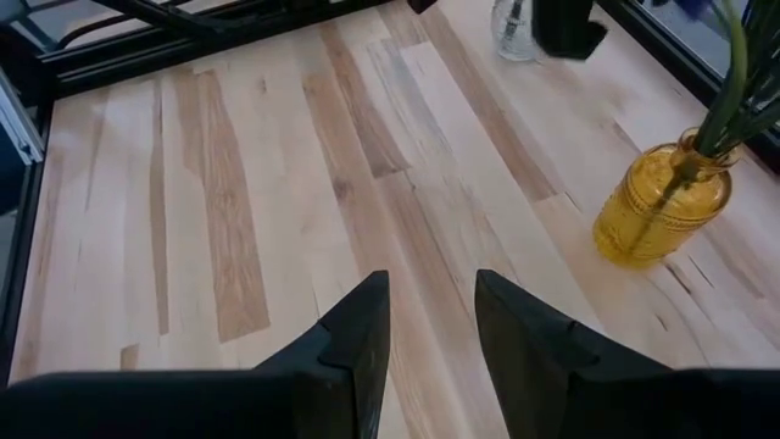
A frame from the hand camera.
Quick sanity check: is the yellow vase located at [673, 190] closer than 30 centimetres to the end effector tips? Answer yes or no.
Yes.

